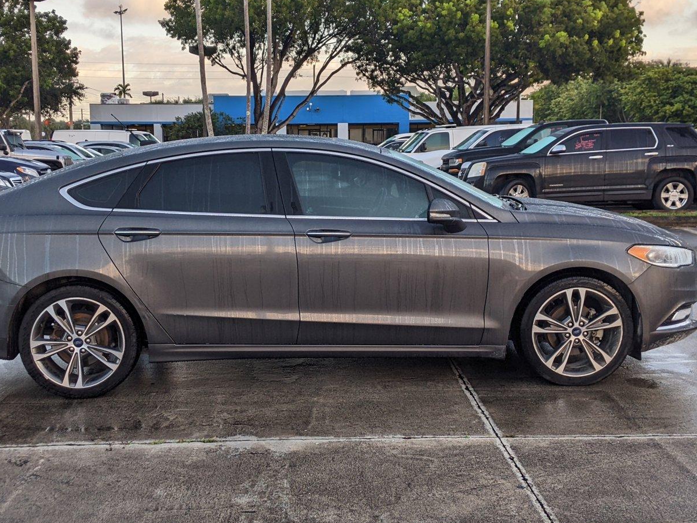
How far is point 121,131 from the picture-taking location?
48.4m

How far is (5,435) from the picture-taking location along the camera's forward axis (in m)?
4.48

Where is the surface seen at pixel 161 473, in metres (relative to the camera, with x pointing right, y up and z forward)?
(-0.92, -1.04, 3.98)

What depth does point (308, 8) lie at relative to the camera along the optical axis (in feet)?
129

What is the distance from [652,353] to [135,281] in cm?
387

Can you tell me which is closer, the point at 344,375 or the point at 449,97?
the point at 344,375

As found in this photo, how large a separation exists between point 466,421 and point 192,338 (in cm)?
173

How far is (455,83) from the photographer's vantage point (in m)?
43.9

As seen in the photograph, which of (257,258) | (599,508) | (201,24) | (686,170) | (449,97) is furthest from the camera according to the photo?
(449,97)

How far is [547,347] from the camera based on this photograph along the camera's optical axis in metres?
5.32

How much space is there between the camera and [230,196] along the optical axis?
5.07m

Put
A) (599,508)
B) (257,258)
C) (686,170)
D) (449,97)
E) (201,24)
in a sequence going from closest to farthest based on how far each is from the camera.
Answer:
(599,508) < (257,258) < (686,170) < (201,24) < (449,97)

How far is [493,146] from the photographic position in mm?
20742

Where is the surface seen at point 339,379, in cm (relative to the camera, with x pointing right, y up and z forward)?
(-6, -80, 553)

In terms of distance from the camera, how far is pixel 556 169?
1559cm

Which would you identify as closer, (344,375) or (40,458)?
(40,458)

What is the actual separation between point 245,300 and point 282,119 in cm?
5115

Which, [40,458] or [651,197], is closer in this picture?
[40,458]

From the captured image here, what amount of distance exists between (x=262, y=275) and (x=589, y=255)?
2.05m

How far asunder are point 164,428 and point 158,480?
0.70 meters

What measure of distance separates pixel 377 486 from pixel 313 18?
39.5 metres

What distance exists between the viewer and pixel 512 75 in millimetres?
42906

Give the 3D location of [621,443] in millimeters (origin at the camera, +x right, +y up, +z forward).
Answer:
(1451, -969, 4429)
